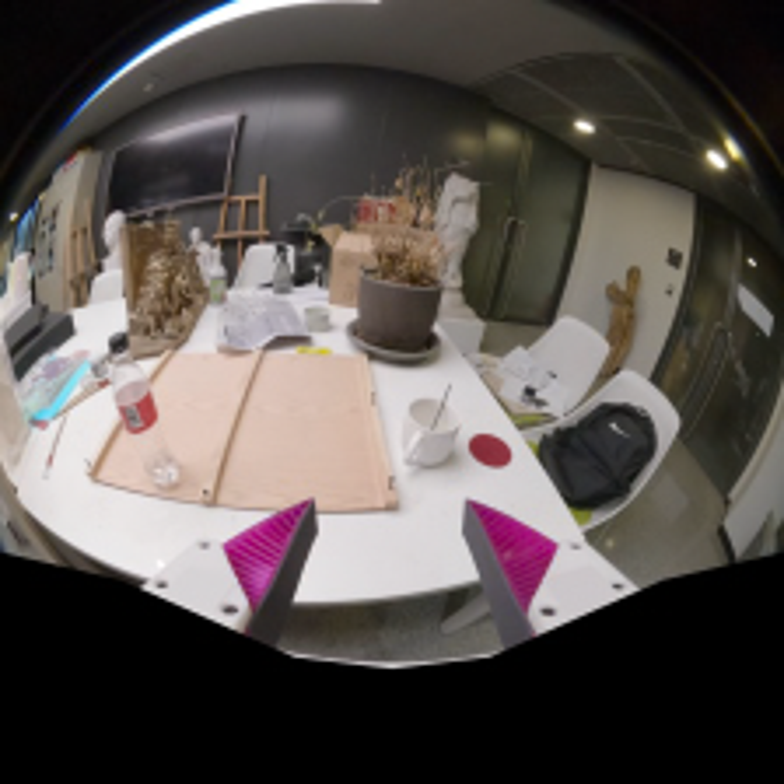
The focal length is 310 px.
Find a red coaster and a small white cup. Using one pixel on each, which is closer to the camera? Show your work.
Red coaster: pixel (488, 449), depth ≈ 56.2 cm
Small white cup: pixel (425, 446), depth ≈ 47.3 cm
Comparison: 47.3 < 56.2
Closer: small white cup
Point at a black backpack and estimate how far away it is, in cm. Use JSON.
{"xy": [593, 463], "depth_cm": 81.3}
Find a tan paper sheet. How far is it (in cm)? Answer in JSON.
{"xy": [250, 432], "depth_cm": 50.3}
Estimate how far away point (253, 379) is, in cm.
63.6
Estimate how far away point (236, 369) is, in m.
0.660
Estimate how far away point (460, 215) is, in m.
2.124
